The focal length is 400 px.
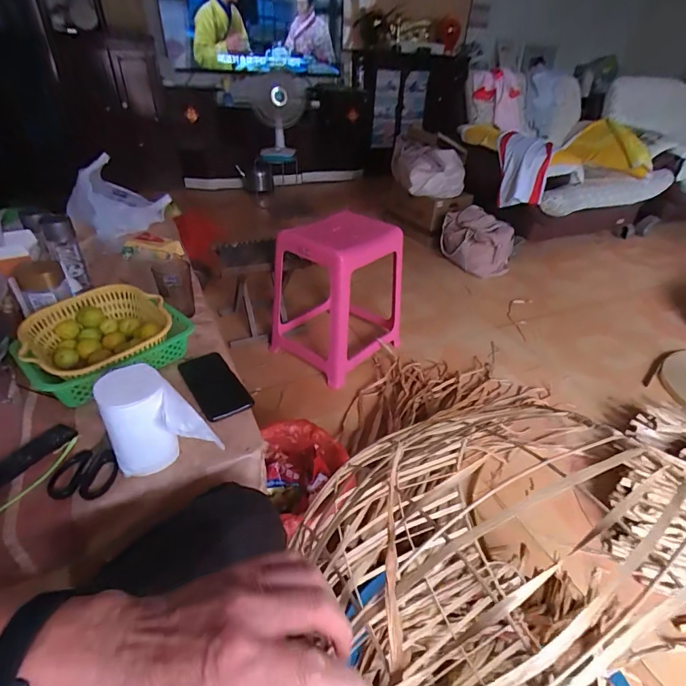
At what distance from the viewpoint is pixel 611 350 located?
1516mm

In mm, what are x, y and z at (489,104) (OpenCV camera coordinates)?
(808, -1318, 2211)

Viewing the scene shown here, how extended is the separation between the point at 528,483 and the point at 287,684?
986mm

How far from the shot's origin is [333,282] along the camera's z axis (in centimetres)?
120.3

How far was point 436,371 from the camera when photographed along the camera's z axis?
1378 mm

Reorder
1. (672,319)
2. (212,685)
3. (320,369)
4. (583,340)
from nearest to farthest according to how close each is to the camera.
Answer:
(212,685), (320,369), (583,340), (672,319)

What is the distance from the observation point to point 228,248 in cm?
138.4

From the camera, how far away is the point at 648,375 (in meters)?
1.413

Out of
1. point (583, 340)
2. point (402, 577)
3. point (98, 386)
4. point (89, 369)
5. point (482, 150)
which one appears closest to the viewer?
point (98, 386)

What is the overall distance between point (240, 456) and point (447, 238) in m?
1.806

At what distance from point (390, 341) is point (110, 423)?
1083 millimetres

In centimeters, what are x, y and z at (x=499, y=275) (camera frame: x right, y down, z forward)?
(77.7, -33.5, 198.7)

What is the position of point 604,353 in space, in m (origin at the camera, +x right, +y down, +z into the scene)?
(0.974, 0.039, 1.489)

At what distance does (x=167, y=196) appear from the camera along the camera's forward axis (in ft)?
3.992

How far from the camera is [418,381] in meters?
1.327

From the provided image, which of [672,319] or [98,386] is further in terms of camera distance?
[672,319]

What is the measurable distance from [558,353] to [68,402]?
1499 millimetres

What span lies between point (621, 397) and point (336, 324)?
968 mm

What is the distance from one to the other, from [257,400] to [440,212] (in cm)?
153.1

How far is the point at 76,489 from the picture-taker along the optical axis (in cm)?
50.6

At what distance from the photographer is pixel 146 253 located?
98.1cm

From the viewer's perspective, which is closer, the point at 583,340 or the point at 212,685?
the point at 212,685

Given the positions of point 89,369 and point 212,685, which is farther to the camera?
point 89,369
